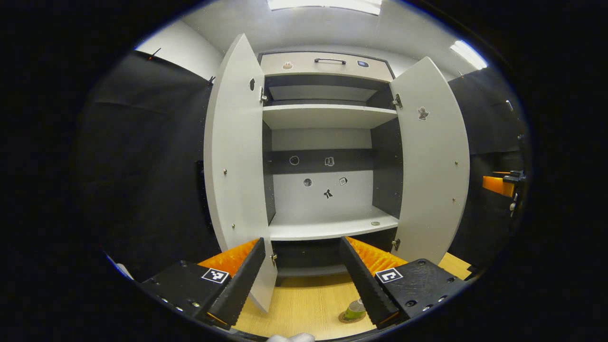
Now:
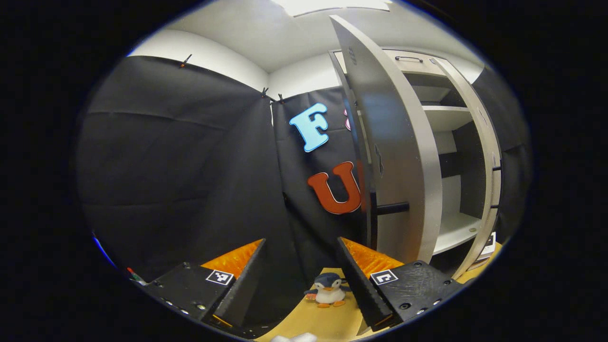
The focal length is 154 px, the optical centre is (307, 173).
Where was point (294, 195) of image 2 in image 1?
hidden
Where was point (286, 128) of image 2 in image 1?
hidden
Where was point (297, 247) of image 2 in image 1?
hidden
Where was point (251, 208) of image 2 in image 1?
[180, 186]
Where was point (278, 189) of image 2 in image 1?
hidden
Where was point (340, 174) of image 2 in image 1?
hidden
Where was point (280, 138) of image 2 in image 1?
hidden
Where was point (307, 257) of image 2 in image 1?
hidden
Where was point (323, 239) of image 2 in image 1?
hidden
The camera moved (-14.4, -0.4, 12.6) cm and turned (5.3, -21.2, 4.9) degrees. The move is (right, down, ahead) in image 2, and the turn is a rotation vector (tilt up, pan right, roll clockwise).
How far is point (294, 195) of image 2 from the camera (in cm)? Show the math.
In image 1: hidden, so can't triangulate
Depth by eye ≈ 101.6 cm
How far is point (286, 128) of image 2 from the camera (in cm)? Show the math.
In image 1: hidden, so can't triangulate
Depth by eye ≈ 103.3 cm
